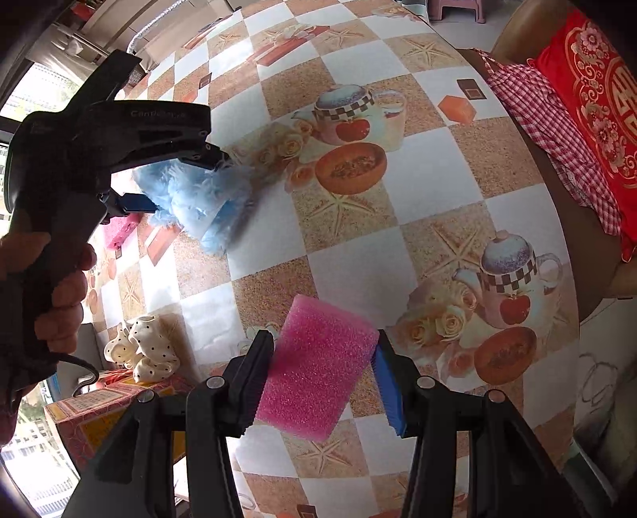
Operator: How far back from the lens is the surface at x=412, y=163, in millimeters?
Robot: It's roughly 152 millimeters from the lens.
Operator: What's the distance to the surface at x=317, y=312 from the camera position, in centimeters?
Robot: 10.5 centimeters or so.
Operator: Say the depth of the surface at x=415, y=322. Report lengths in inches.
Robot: Roughly 5.9 inches from the viewpoint.
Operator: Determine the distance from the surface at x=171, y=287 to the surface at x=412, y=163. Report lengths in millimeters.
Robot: Just about 234 millimeters.
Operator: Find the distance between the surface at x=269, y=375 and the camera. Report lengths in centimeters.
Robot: Approximately 10.2 centimeters.
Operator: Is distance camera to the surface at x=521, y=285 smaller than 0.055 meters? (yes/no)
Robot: No
